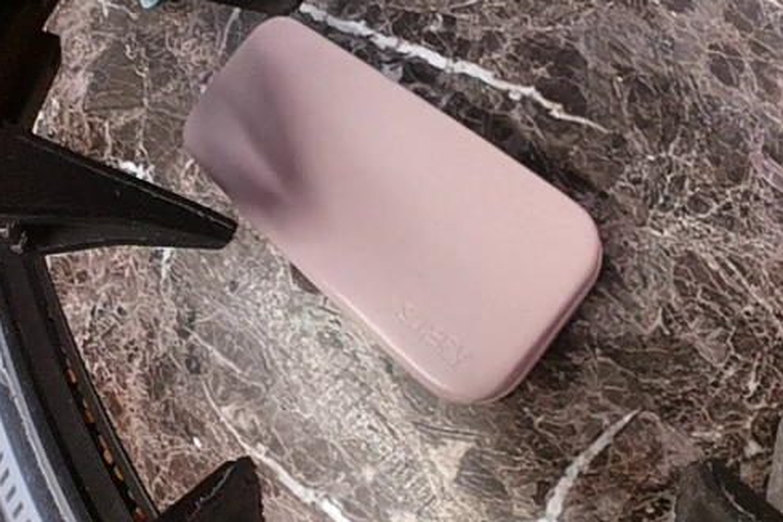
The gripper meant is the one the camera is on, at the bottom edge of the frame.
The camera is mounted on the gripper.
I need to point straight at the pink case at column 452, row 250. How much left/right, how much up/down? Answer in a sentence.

Shift it 0.005 metres to the left and 0.012 metres up.

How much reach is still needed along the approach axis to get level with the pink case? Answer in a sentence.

It's 0.074 metres.

